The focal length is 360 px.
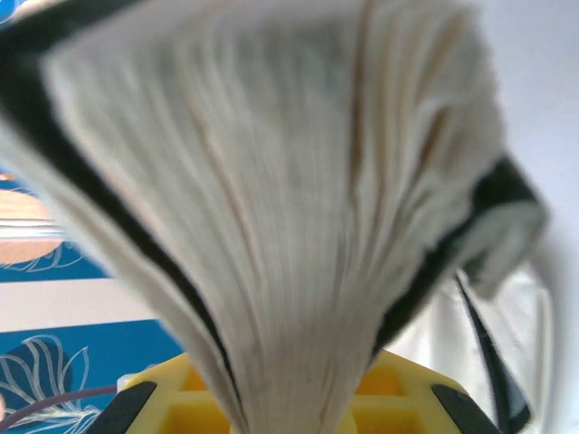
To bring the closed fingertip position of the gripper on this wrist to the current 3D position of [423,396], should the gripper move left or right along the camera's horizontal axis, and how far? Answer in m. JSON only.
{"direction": "right", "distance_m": 0.022}

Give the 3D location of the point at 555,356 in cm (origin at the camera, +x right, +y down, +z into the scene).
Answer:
(19.1, 10.0, 24.9)

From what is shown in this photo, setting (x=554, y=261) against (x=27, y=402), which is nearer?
(x=554, y=261)

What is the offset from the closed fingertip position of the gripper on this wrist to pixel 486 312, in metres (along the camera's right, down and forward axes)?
(0.142, 0.035, 0.159)

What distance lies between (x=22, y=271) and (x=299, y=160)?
95.2 centimetres

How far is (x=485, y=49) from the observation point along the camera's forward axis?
0.310 metres

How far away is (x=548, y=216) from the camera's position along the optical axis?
258 mm

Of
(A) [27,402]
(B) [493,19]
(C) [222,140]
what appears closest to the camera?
(C) [222,140]

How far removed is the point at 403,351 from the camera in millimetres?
318

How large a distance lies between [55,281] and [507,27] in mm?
927

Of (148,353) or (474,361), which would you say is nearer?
(474,361)

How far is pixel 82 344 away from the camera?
0.760 meters

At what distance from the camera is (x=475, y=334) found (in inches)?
10.67

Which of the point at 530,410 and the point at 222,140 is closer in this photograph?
the point at 222,140

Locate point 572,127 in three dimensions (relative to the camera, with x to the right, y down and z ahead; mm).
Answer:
(200, -62, 246)

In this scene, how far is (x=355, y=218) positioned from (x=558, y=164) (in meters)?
0.273

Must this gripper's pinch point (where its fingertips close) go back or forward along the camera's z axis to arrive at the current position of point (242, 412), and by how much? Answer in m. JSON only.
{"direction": "back", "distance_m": 0.037}

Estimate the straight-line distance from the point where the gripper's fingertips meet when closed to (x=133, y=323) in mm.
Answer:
838

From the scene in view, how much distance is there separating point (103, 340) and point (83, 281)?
147 mm

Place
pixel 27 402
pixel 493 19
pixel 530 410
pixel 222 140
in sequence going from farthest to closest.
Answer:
pixel 27 402 > pixel 493 19 > pixel 530 410 > pixel 222 140

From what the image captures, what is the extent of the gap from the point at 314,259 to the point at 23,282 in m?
0.940

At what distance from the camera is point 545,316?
0.779ft

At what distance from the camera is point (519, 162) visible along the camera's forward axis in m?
0.279

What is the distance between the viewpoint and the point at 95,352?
76.2 cm

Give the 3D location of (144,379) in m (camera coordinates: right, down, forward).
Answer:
(-0.026, 0.030, 0.065)

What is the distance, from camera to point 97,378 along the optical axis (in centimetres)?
73.9

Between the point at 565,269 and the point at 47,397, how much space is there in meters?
0.861
